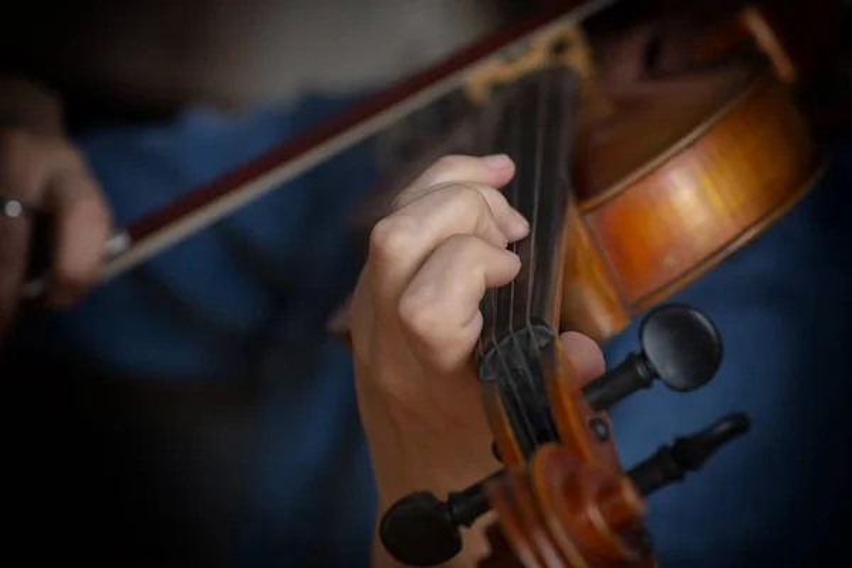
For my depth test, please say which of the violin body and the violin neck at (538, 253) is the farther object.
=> violin body
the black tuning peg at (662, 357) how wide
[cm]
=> 2.4
